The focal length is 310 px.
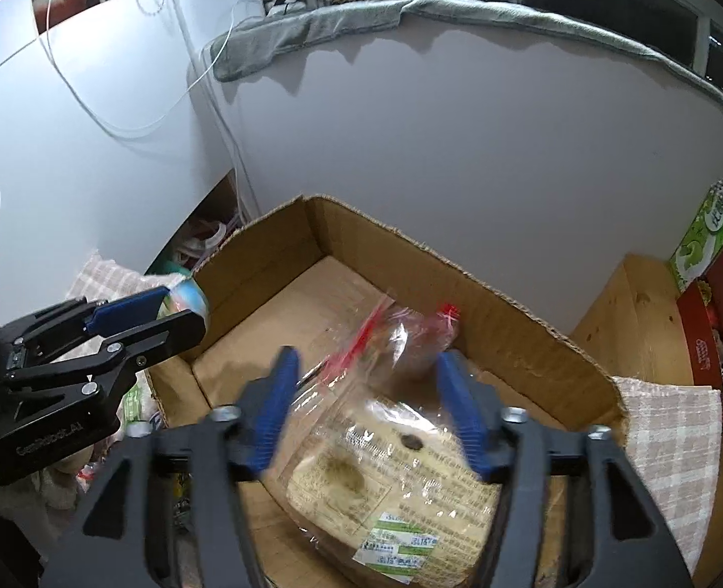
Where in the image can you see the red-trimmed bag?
[405,335]

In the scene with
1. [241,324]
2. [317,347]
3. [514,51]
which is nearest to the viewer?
[317,347]

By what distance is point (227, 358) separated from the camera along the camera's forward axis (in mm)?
216

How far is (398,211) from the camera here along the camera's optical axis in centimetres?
63.7

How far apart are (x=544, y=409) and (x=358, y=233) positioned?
171 millimetres

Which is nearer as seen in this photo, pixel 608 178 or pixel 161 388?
pixel 161 388

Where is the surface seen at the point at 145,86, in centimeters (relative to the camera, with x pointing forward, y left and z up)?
(36.6, 40.8, 37.9)

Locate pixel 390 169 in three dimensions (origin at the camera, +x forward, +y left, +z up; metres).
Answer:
(0.560, -0.056, 0.240)

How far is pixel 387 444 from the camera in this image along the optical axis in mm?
135

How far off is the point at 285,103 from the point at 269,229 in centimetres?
43.7

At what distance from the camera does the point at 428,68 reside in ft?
1.243

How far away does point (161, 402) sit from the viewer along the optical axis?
0.452 ft

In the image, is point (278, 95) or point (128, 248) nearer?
point (128, 248)

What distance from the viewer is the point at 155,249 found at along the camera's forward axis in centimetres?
51.9

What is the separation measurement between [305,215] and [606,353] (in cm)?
70.8

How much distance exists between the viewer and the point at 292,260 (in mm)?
244

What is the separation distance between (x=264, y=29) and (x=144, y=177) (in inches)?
13.97

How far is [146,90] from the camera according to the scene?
0.374 m
